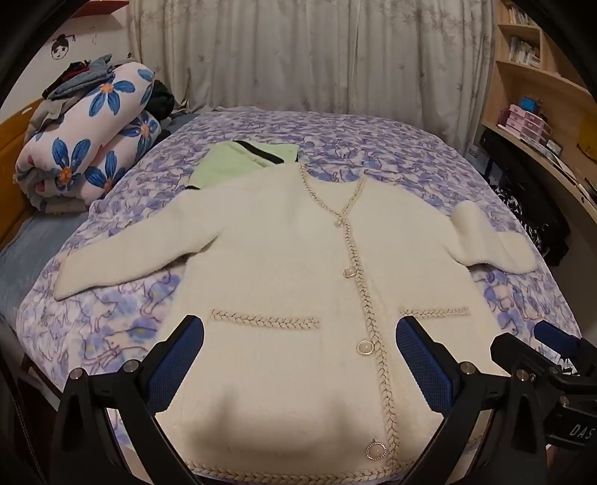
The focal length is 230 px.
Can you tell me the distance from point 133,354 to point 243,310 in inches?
7.02

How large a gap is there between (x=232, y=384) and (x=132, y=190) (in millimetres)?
644

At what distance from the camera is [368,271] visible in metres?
0.37

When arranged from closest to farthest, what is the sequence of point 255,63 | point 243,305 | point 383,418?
point 383,418 → point 243,305 → point 255,63

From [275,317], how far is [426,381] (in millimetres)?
248

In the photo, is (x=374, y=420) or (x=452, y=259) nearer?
(x=374, y=420)

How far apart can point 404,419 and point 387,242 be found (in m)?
0.32

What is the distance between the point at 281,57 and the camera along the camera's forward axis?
1009 mm

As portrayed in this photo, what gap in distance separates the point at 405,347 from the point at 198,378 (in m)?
0.24

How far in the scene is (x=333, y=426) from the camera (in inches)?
7.64

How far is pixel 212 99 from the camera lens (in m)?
1.19

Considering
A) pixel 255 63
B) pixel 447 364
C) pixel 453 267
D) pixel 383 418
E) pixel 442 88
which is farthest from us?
pixel 255 63

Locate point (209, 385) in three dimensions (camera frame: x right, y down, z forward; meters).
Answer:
(-0.103, 0.155, 0.225)

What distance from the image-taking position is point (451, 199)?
0.59 metres

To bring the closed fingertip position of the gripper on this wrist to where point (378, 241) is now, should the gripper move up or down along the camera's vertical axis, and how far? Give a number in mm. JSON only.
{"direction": "up", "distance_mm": 58}

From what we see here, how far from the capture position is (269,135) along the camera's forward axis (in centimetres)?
82.0

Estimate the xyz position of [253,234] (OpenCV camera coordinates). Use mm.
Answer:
(-80, -35, 420)

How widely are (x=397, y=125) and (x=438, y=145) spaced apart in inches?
10.66

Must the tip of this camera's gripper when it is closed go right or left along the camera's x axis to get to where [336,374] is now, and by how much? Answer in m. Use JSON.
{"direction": "right", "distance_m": 0.047}

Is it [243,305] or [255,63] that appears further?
[255,63]

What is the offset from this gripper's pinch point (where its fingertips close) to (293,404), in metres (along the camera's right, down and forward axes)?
(-0.004, 0.134, 0.086)

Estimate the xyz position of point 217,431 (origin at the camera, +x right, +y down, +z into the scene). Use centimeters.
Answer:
(-8.6, 19.4, 18.5)

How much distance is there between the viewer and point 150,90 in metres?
0.63

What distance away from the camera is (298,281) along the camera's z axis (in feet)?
1.16

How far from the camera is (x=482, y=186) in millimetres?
668

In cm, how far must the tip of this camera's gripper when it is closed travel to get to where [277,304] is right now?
19.4

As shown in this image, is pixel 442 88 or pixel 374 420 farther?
pixel 442 88
